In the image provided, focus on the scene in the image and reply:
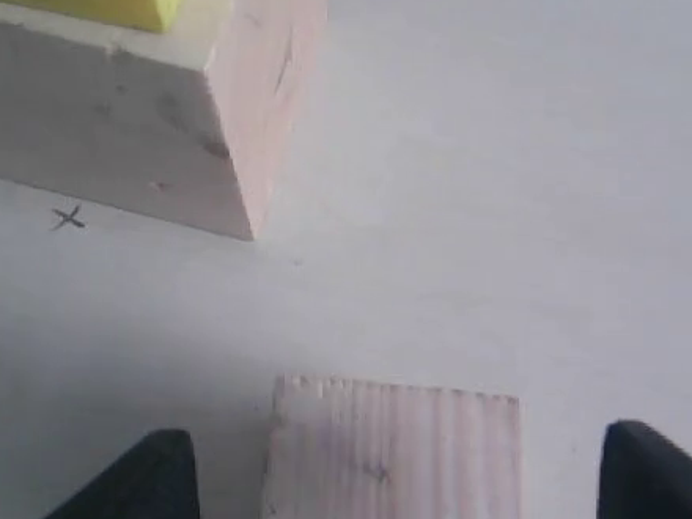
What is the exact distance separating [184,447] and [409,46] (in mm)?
167

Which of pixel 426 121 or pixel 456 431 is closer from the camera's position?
pixel 456 431

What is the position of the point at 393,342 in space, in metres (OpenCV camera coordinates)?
(0.013, 0.022, 0.209)

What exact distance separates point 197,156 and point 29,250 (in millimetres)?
71

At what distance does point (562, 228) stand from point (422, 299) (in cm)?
4.6

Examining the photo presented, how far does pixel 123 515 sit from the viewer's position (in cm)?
9.3

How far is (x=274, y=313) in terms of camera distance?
21.2 centimetres

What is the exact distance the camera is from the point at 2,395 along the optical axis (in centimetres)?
20.5

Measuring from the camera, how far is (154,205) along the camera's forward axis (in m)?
0.213

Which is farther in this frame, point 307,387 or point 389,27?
point 389,27

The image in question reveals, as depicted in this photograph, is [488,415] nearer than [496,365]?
Yes

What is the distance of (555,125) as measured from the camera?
0.233m

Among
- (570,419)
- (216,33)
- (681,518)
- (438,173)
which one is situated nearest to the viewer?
(681,518)

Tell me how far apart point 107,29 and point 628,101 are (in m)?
0.158

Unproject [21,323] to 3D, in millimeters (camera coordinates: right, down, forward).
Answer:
(-86, 17, 212)

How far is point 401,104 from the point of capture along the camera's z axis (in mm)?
237

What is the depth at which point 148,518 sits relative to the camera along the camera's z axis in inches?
3.93

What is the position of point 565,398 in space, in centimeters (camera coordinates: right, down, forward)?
(5.8, 3.7, 20.3)

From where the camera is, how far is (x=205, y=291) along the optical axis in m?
0.215

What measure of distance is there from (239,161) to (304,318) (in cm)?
5.1

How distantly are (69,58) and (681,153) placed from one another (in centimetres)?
17.2

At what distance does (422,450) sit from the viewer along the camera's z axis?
5.92 inches

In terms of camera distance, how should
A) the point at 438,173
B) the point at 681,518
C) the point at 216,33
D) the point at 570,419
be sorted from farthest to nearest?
1. the point at 438,173
2. the point at 570,419
3. the point at 216,33
4. the point at 681,518
